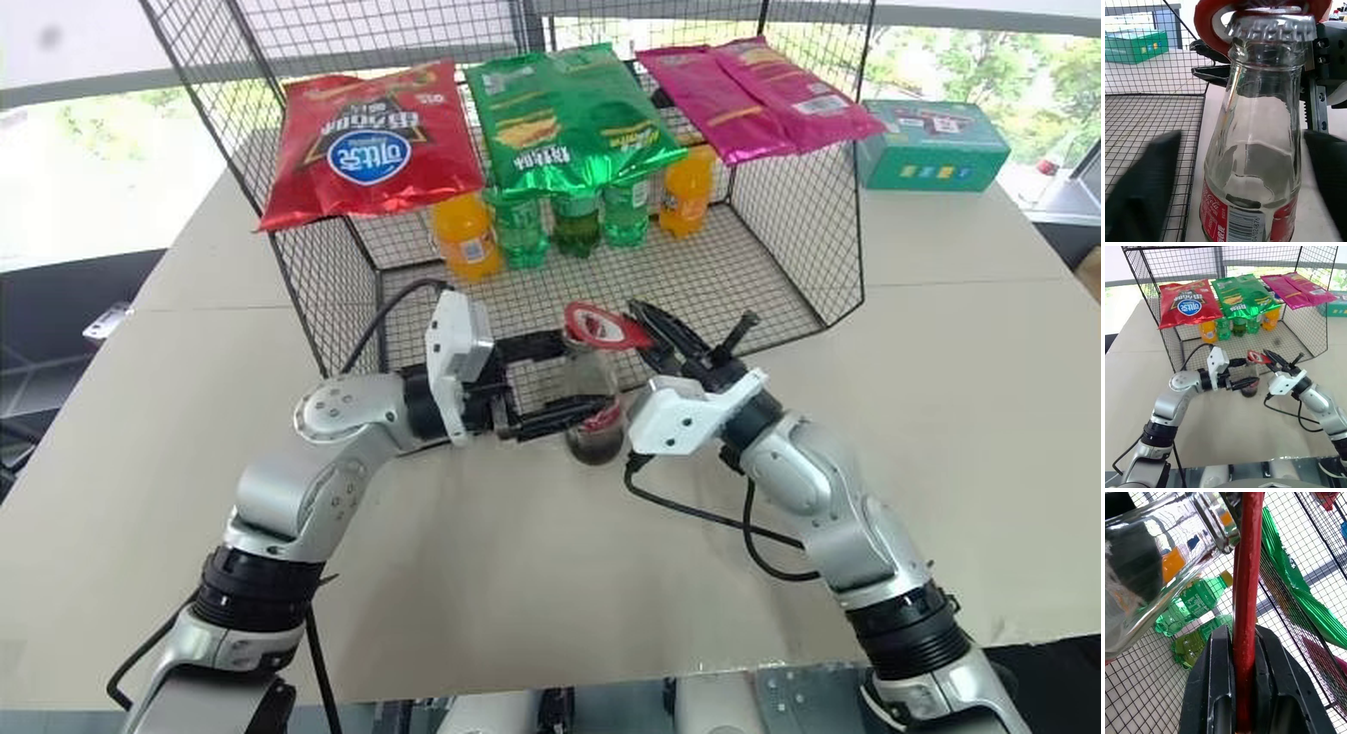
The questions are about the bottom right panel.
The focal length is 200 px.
what depth is the red bottle opener at pixel (1245, 592) at Answer: 61 millimeters
Say which is nearer to the lens: pixel (1142, 649) or pixel (1231, 690). Answer: Pixel (1231, 690)
In this picture, how far from the camera is pixel (1168, 628)? Answer: 334 millimeters
Nearer to camera: pixel (1263, 722), or pixel (1328, 640)? Answer: Pixel (1263, 722)
How far is pixel (1280, 540) from where the picture was taken? Answer: 179 millimeters
If I'm looking through this camera, how far away is pixel (1246, 646)? Answer: 64 millimeters
how far is the red bottle opener at pixel (1245, 592) from pixel (1231, 690) in real life Answer: 30 millimeters
